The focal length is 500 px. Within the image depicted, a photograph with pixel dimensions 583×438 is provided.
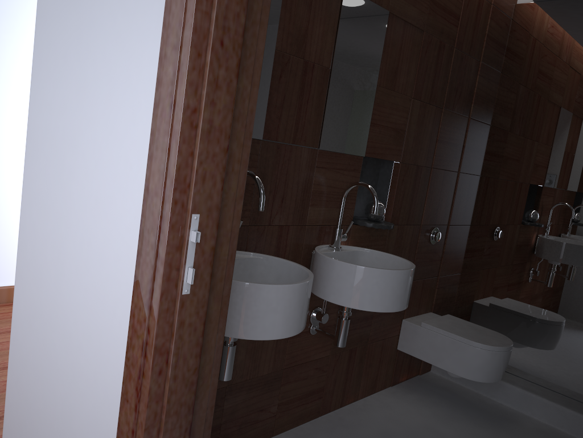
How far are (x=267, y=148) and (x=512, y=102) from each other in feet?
6.27

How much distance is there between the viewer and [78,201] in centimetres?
115

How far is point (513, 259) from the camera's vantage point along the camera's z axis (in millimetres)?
3041

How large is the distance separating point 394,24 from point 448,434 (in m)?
1.96

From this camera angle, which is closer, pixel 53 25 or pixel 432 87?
pixel 53 25

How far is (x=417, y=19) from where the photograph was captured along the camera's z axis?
237 cm

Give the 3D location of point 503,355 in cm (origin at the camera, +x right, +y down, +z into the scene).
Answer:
(108, 69, 256)

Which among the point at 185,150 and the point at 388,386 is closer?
the point at 185,150

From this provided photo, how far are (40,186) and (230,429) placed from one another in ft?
4.06

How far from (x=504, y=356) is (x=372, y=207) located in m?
1.05

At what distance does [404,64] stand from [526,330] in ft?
5.70

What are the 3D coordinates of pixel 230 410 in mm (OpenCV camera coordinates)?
(-240, 756, 1998)

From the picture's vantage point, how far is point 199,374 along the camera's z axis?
945mm

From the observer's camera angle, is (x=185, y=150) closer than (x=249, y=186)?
Yes

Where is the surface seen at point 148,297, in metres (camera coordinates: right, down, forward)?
(-0.24, 0.13, 0.84)

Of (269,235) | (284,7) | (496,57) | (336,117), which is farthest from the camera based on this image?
(496,57)

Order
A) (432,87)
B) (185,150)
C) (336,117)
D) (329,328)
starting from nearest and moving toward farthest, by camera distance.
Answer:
(185,150)
(336,117)
(329,328)
(432,87)

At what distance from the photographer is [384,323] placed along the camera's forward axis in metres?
2.71

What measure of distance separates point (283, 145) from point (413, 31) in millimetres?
962

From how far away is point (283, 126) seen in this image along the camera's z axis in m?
1.89

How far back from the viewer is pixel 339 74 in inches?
80.8

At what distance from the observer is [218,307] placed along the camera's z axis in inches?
37.2

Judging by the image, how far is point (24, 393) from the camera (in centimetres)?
138
